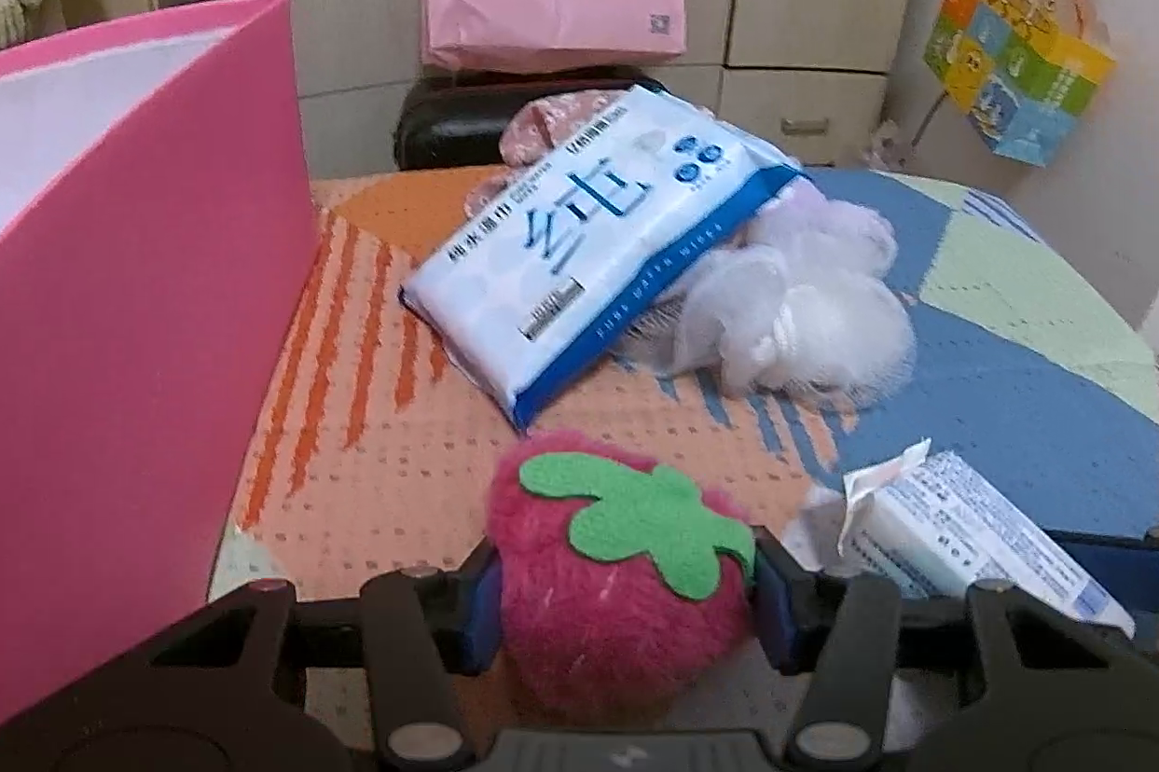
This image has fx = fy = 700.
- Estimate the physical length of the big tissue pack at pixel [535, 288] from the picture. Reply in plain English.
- Measured end to end, the big tissue pack at pixel [535, 288] is approximately 115 mm.
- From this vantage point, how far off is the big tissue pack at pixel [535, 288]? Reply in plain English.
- Measured from the camera, the big tissue pack at pixel [535, 288] is 205 mm away.
